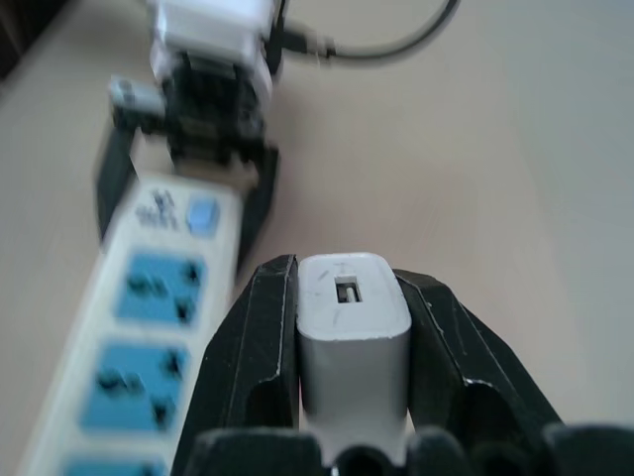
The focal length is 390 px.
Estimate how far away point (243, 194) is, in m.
0.23
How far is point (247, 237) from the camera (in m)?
0.20
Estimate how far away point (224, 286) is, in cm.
17.9
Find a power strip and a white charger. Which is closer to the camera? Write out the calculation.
Power strip: at (155, 306), depth ≈ 16.3 cm
White charger: at (353, 314), depth ≈ 7.6 cm
Compare the depths: 7.6 < 16.3
Closer: white charger
